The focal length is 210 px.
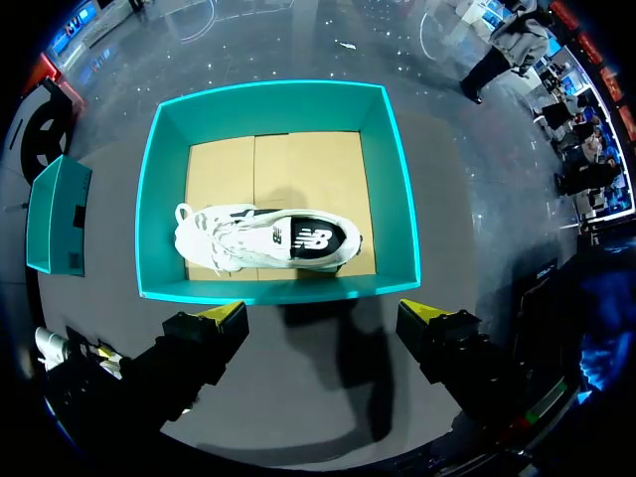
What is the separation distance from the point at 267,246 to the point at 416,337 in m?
0.206

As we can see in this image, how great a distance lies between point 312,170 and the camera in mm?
377

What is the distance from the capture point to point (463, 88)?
4.680 feet

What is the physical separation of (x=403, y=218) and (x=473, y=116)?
2.091 metres

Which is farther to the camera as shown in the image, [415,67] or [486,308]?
[415,67]

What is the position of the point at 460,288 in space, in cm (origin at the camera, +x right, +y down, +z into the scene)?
(32.3, 13.6, 39.4)

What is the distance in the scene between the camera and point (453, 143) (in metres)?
0.444

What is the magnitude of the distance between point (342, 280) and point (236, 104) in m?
0.325

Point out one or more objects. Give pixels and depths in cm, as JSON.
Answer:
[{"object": "white shoe", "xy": [269, 239], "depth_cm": 25.3}]

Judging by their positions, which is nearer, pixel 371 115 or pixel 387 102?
pixel 387 102

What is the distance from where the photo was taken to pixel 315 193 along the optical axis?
1.223ft

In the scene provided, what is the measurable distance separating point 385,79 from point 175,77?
142.8 centimetres

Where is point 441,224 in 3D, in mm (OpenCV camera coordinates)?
(265, -12, 407)

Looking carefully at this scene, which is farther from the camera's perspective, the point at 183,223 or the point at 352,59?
the point at 352,59

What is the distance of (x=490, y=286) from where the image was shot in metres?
1.265

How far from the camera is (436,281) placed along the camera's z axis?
388 millimetres

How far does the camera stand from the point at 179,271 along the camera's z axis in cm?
30.4

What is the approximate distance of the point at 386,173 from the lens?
303 millimetres
